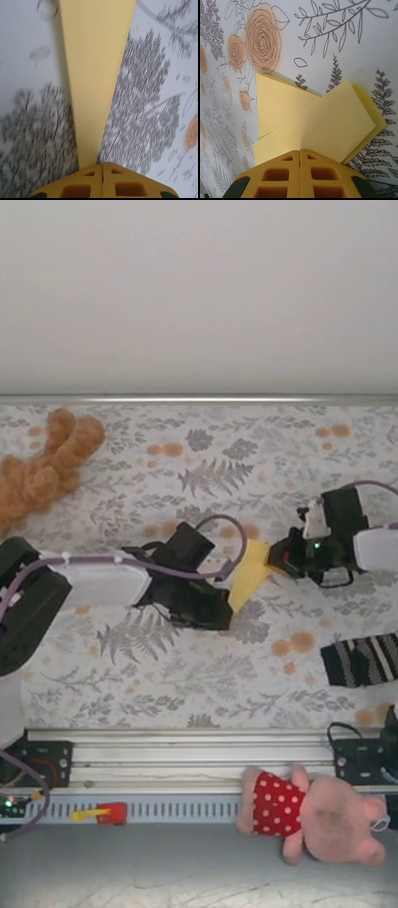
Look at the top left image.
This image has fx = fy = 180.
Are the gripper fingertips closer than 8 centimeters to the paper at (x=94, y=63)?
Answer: yes
